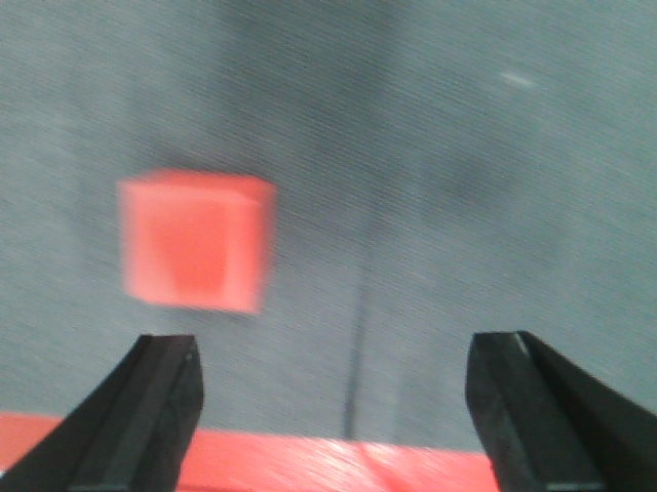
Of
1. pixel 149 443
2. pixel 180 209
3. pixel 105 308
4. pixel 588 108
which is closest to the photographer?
pixel 149 443

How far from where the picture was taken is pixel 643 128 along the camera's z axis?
162 mm

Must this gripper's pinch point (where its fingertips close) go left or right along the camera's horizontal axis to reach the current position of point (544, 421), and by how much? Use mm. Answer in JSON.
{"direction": "right", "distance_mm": 41}

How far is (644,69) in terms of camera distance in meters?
0.158

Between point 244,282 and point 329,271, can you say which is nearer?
point 244,282

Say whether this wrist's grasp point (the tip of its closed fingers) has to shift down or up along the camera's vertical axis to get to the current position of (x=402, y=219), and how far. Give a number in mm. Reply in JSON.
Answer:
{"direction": "up", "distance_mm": 33}

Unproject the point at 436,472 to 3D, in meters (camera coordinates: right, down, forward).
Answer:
(0.041, 0.092, 0.193)

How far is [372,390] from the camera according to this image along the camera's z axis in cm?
18.8

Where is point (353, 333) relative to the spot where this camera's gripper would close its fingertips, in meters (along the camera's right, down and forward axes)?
(0.009, 0.008, 0.063)

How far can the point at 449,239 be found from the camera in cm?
17.4

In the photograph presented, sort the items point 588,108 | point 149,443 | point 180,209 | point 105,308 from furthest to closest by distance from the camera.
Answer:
point 105,308 > point 588,108 > point 180,209 > point 149,443

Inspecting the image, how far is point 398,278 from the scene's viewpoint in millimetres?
178

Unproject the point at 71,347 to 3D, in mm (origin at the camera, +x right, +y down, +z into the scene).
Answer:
(-94, 44, 189)

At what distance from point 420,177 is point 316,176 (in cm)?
3.5

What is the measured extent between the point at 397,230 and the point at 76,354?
12.7cm

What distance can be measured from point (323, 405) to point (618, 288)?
111 millimetres

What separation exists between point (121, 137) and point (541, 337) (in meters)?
0.159

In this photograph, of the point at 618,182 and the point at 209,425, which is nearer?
the point at 618,182

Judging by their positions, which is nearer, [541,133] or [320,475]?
[541,133]

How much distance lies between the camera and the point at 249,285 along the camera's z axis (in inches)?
5.82

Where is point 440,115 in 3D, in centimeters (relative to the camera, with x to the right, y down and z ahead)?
(3.7, -3.7, 16.4)

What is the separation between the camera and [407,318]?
18.1 cm

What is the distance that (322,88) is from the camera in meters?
0.164

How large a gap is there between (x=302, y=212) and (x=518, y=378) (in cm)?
9.1

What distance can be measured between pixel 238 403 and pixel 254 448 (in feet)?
0.064

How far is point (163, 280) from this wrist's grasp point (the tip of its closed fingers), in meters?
0.057

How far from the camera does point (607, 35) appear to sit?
0.157 meters
